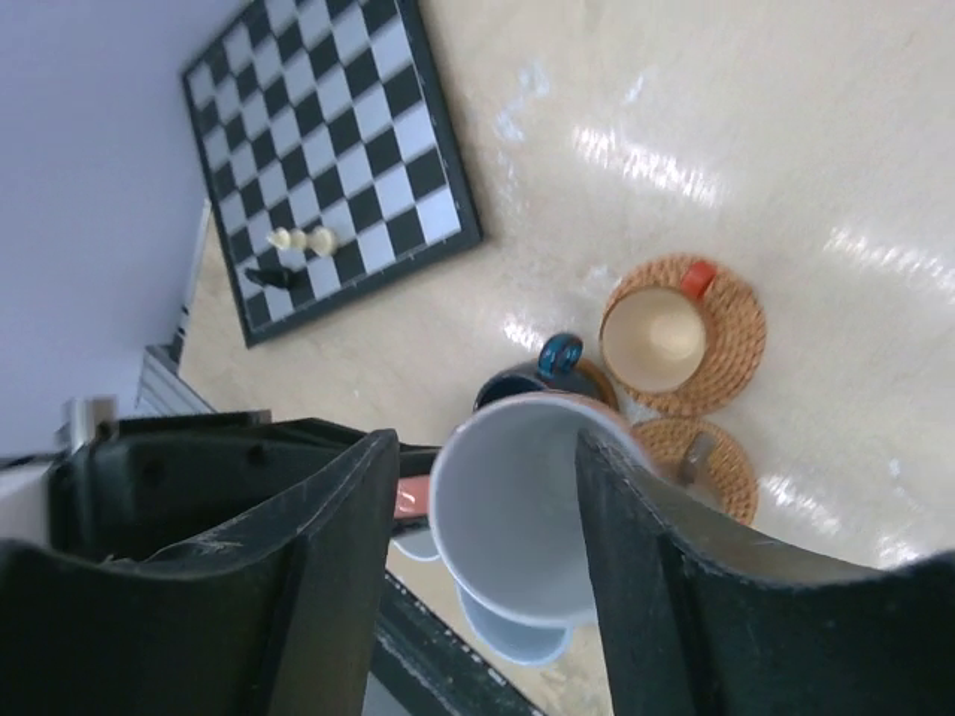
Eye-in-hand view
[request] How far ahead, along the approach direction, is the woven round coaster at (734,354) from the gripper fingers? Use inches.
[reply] 6.4 inches
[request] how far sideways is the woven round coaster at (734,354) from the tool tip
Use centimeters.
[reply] 15.7 centimeters right
